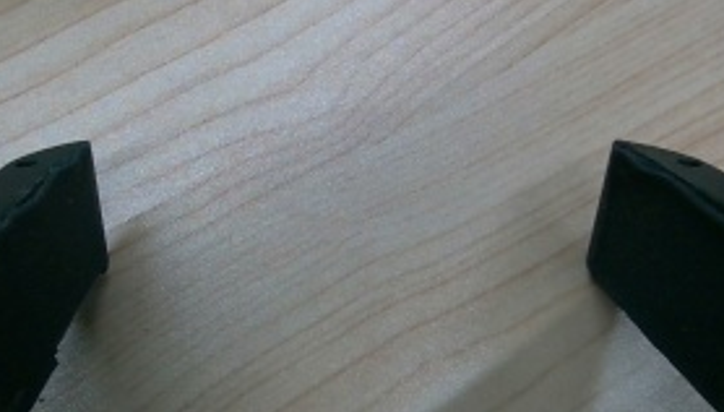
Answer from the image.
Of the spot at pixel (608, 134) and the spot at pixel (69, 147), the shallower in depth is the spot at pixel (69, 147).
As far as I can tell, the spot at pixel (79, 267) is 8 centimetres from the camera.
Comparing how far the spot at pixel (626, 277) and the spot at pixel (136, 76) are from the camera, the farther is the spot at pixel (136, 76).
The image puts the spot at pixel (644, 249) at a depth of 8 centimetres.
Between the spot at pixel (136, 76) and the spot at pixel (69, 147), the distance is 3 centimetres.
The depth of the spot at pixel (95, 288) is 9 centimetres.
